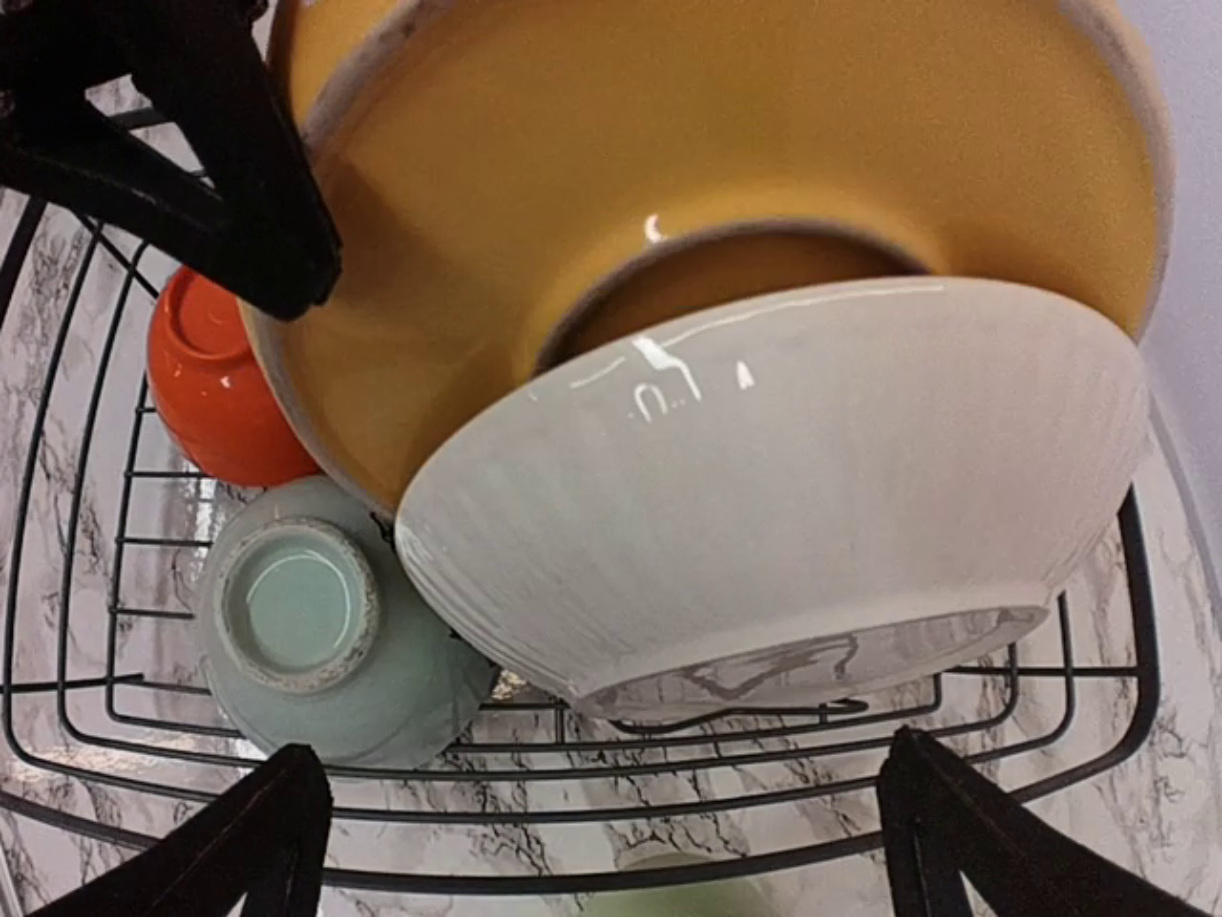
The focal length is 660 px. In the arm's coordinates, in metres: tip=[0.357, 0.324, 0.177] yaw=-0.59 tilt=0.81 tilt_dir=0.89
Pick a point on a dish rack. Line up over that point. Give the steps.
Dish rack: pixel (527, 746)
Where the gripper would land: (565, 720)
Gap right in the image ≈ -0.014 m
Gap up in the image ≈ -0.011 m
Image right, in the arm's axes = (cos(yaw), sin(yaw)) = (cos(-0.59), sin(-0.59)) = (0.831, -0.556)
Image up, in the arm's axes = (-sin(yaw), cos(yaw)) = (0.556, 0.831)
Move = gap right * image right + gap up * image up = -0.014 * (0.831, -0.556) + (-0.011) * (0.556, 0.831) = (-0.018, -0.001) m
Goal = tip + move = (0.357, 0.324) + (-0.018, -0.001) = (0.339, 0.323) m
Distance to move = sqrt((-0.018)^2 + (-0.001)^2) = 0.018 m
Already lined up (within 0.02 m)? 0.018 < 0.02, so yes
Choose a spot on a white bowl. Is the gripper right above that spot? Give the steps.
White bowl: pixel (812, 495)
Where the gripper would land: (565, 720)
Gap right in the image ≈ 0.021 m
Gap up in the image ≈ 0.037 m
Image right, in the arm's axes = (cos(yaw), sin(yaw)) = (cos(-0.59), sin(-0.59)) = (0.831, -0.556)
Image up, in the arm's axes = (-sin(yaw), cos(yaw)) = (0.556, 0.831)
Move = gap right * image right + gap up * image up = 0.021 * (0.831, -0.556) + 0.037 * (0.556, 0.831) = (0.038, 0.019) m
Goal = tip + move = (0.357, 0.324) + (0.038, 0.019) = (0.395, 0.343) m
Distance to move = sqrt(0.038^2 + 0.019^2) = 0.042 m
Lined up (within 0.02 m)? 0.042 >= 0.02, so no
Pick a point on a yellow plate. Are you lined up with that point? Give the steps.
Yellow plate: pixel (520, 148)
Where the gripper would land: (565, 720)
Gap right in the image ≈ -0.016 m
Gap up in the image ≈ 0.077 m
Image right, in the arm's axes = (cos(yaw), sin(yaw)) = (cos(-0.59), sin(-0.59)) = (0.831, -0.556)
Image up, in the arm's axes = (-sin(yaw), cos(yaw)) = (0.556, 0.831)
Move = gap right * image right + gap up * image up = -0.016 * (0.831, -0.556) + 0.077 * (0.556, 0.831) = (0.030, 0.073) m
Goal = tip + move = (0.357, 0.324) + (0.030, 0.073) = (0.387, 0.397) m
Distance to move = sqrt(0.030^2 + 0.073^2) = 0.079 m
Lined up (within 0.02 m)? 0.079 >= 0.02, so no
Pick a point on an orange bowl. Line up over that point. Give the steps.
Orange bowl: pixel (214, 400)
Where the gripper would land: (565, 720)
Gap right in the image ≈ -0.132 m
Gap up in the image ≈ 0.108 m
Image right, in the arm's axes = (cos(yaw), sin(yaw)) = (cos(-0.59), sin(-0.59)) = (0.831, -0.556)
Image up, in the arm's axes = (-sin(yaw), cos(yaw)) = (0.556, 0.831)
Move = gap right * image right + gap up * image up = -0.132 * (0.831, -0.556) + 0.108 * (0.556, 0.831) = (-0.050, 0.163) m
Goal = tip + move = (0.357, 0.324) + (-0.050, 0.163) = (0.307, 0.487) m
Distance to move = sqrt((-0.050)^2 + 0.163^2) = 0.170 m
Already lined up (within 0.02 m)? 0.170 >= 0.02, so no
